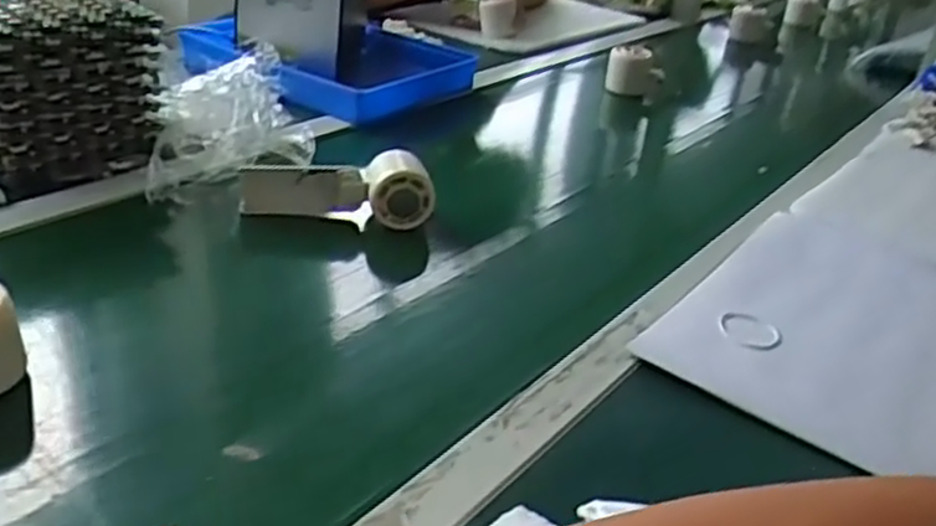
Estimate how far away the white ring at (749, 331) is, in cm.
63.6
